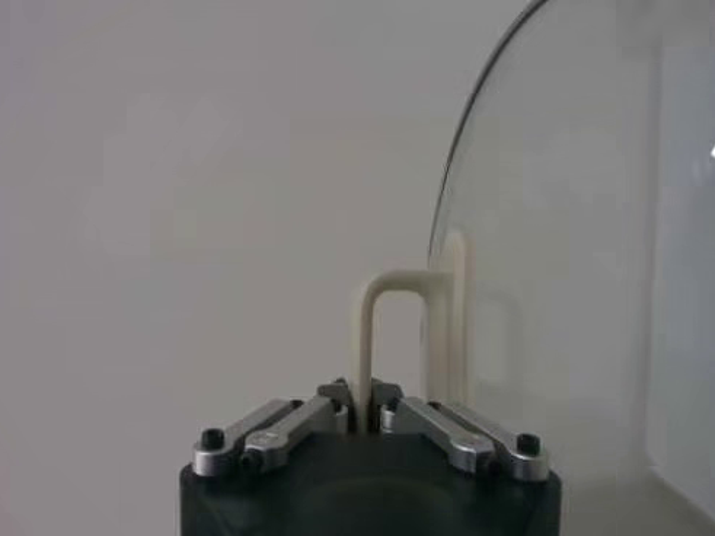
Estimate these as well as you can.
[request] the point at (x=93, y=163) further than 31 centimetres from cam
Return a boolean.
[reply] true
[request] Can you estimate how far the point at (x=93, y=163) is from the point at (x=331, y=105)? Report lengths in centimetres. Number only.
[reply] 28.0
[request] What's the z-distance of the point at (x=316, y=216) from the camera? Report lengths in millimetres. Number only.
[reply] 538
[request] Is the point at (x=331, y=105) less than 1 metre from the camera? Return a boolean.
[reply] true
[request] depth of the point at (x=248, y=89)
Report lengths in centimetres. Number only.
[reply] 51.9
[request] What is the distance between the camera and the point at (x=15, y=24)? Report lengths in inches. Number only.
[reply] 20.4
